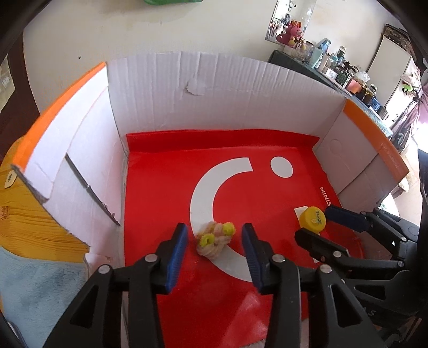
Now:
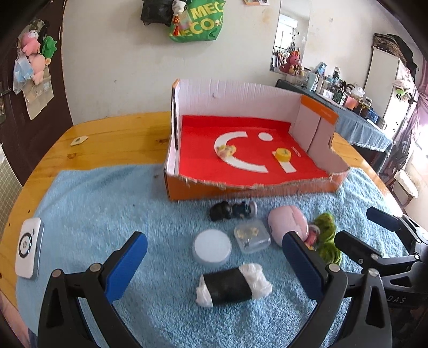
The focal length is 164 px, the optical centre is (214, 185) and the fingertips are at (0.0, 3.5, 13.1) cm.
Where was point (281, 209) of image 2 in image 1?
out of view
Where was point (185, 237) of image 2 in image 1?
out of view
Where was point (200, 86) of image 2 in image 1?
[157, 70]
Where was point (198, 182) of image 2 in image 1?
out of view
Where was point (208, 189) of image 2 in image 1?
out of view
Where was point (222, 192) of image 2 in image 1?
out of view
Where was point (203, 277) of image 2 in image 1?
out of view
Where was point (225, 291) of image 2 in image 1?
out of view
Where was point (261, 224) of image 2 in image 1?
out of view
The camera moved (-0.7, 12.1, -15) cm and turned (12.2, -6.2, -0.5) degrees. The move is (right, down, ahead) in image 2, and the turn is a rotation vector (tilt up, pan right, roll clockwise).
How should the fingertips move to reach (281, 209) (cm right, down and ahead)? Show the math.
In image 1: out of view, so can't triangulate
Depth by eye ~ 17.7 cm
Right of the camera ~ 7.7 cm
Down from the camera ~ 2.8 cm
Offset = (right, down, depth) - fingertips = (7.7, 2.8, 17.7) - (0.0, 3.5, 13.1) = (7.7, -0.7, 4.6) cm
Would closing now pinch that exact spot? no
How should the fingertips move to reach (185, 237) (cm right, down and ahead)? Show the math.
In image 1: out of view, so can't triangulate
Depth by eye ~ 16.6 cm
Right of the camera ~ -3.1 cm
Down from the camera ~ 5.6 cm
Offset = (right, down, depth) - fingertips = (-3.1, 5.6, 16.6) - (0.0, 3.5, 13.1) = (-3.1, 2.1, 3.5) cm
Would closing now pinch that exact spot? no
